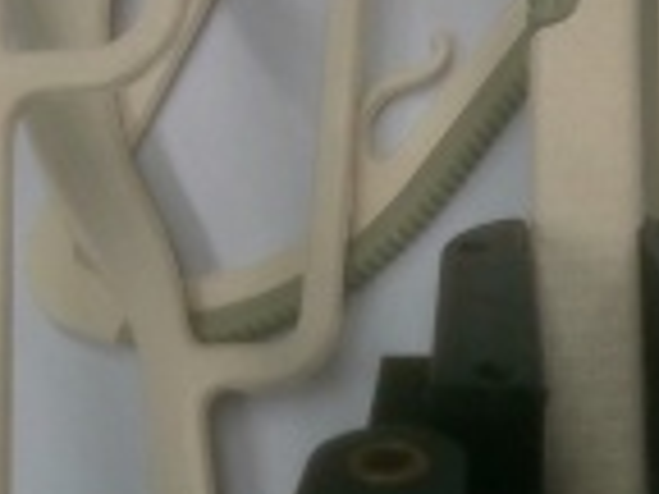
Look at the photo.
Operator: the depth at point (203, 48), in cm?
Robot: About 19.3cm.
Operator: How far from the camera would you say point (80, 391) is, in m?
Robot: Approximately 0.184m.
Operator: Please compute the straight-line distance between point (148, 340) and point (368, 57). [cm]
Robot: Close to 6.2cm.
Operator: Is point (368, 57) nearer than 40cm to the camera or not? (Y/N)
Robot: Y
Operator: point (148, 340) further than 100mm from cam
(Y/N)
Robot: Y
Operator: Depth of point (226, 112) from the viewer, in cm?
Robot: The camera is 18.7cm from point (226, 112).
